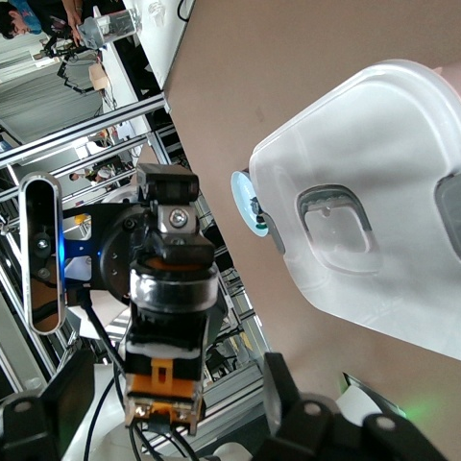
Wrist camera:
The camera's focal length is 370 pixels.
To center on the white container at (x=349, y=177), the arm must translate right.
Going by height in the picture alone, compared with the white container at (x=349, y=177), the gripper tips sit lower.
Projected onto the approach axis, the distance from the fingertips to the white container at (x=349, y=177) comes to 16 centimetres.
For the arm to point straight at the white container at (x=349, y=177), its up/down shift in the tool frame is 9 centimetres up.
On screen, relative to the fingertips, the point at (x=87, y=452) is lower.
